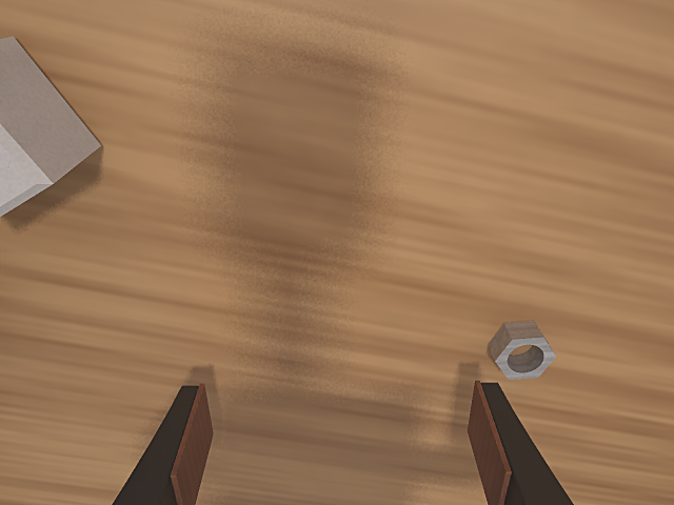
Measured left/right from the fingertips, the nut sits 47 millimeters right.
Measured left/right from the fingertips, the surface at (309, 366) sits 8 millimeters left.
Measured left/right from the fingertips, the surface at (74, 489) sits 81 millimeters left.
